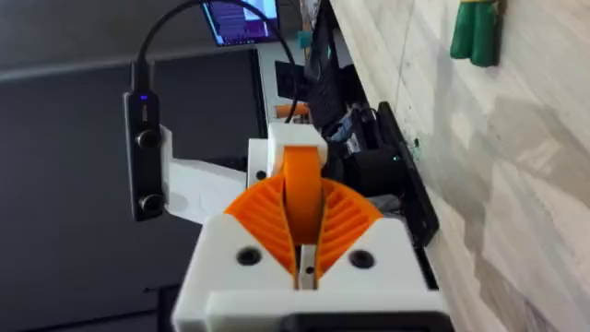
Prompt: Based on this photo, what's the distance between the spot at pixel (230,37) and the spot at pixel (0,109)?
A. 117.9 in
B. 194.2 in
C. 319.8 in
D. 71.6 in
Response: D.

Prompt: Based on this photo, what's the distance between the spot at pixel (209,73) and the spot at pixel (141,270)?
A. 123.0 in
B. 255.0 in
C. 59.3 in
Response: C.

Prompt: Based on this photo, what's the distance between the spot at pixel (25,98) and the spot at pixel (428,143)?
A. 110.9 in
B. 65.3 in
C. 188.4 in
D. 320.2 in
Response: A.

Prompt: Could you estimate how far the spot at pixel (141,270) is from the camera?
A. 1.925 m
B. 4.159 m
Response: A.

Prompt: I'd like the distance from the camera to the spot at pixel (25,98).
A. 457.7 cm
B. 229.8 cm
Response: B.

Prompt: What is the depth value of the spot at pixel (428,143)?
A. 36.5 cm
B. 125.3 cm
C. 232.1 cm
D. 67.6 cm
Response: A.

